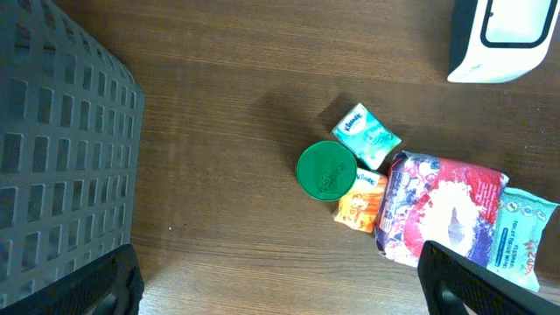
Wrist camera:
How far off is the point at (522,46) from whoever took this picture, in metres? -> 0.323 m.
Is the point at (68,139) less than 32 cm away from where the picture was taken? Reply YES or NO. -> YES.
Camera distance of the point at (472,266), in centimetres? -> 7.7 cm.
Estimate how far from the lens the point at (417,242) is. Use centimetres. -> 32.8 cm.
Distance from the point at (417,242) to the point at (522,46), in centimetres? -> 25.6 cm.
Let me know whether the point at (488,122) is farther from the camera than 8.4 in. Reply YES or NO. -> YES.
